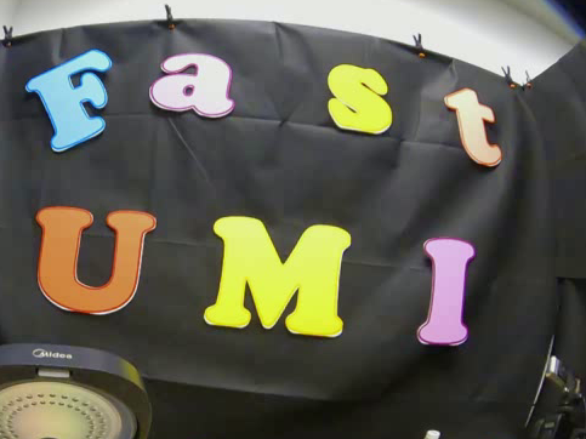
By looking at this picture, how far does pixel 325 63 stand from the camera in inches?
39.39

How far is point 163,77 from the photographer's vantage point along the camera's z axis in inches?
37.10

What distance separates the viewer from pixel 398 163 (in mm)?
989

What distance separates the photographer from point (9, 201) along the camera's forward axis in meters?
0.806

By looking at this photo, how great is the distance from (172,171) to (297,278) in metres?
0.413

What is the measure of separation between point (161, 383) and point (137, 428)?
519 mm

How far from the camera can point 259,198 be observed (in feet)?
3.010

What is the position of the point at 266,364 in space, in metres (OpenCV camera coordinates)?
(-0.044, 0.373, 0.846)

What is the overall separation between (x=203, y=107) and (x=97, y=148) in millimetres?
298

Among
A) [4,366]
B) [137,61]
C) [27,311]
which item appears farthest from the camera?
[137,61]

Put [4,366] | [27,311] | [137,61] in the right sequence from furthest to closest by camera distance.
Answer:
[137,61], [27,311], [4,366]

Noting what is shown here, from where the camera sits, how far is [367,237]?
3.095ft

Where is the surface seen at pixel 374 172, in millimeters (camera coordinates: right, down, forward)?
(214, -135, 972)

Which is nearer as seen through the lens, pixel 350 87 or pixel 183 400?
pixel 183 400

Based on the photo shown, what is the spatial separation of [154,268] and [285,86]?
24.74 inches

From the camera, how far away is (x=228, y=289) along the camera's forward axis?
86.9 centimetres

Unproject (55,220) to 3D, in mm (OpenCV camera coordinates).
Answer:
(-578, -14, 826)

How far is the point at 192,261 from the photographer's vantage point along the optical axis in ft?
2.853

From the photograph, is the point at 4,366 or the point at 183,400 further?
the point at 183,400

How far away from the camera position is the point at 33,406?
271 millimetres

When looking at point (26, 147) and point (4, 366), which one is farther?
point (26, 147)

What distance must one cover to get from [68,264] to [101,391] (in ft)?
2.112

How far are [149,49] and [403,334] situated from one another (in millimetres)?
1058
